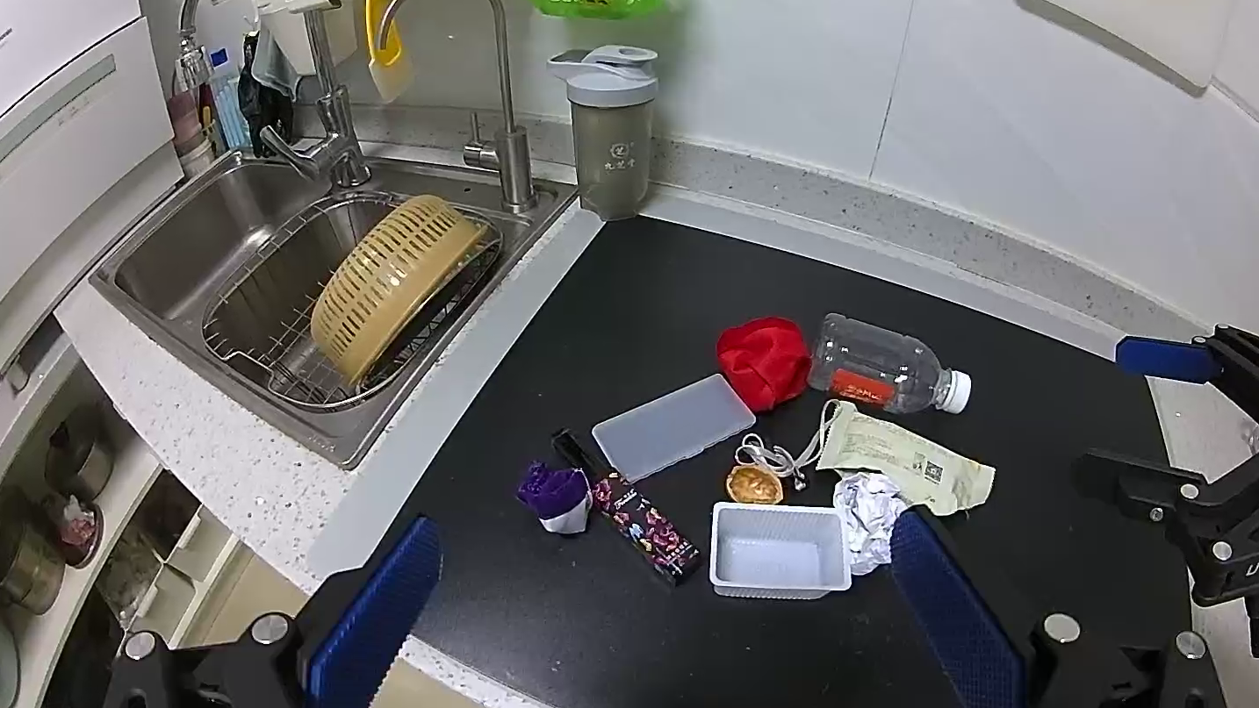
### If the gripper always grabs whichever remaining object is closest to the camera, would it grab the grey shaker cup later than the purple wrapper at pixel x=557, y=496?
Yes.

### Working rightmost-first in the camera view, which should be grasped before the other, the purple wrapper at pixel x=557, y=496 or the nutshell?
The nutshell.

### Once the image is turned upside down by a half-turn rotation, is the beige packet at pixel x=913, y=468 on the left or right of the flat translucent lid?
Left.

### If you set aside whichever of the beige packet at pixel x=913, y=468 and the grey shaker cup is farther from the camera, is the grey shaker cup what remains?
No.

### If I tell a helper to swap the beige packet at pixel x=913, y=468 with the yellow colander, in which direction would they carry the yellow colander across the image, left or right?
Right.

